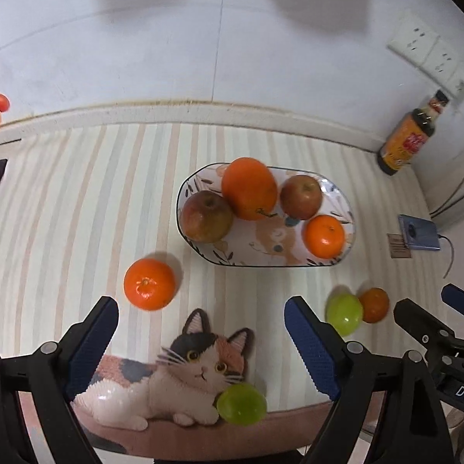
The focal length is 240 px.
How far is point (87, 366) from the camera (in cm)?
7.4
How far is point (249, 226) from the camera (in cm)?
33.2
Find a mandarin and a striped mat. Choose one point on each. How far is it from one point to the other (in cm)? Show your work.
Mandarin: pixel (150, 284), depth ≈ 25.7 cm
Striped mat: pixel (75, 201), depth ≈ 34.4 cm
Gap across the image ≈ 18.2 cm
Depth gap = 34.4 - 25.7 = 8.7 cm
Total distance = √(gap across the image² + depth gap²) = √(18.2² + 8.7²) = 20.2 cm
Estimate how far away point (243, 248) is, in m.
0.32
